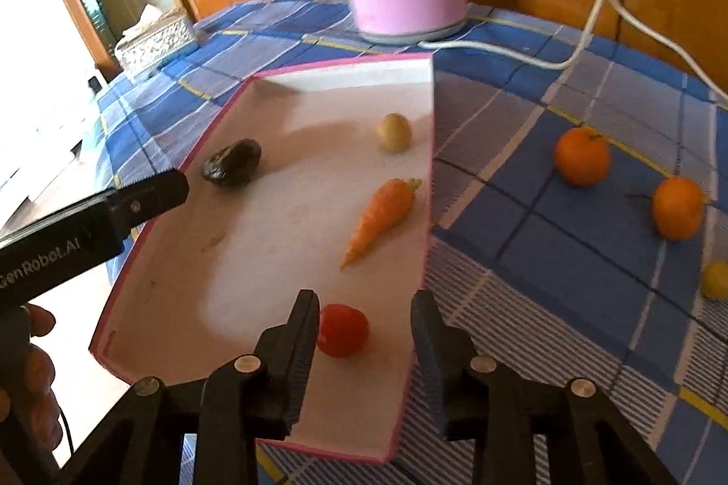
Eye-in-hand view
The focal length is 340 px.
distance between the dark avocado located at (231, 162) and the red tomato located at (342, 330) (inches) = 5.9
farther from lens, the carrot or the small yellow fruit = small yellow fruit
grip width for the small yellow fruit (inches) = 0.9
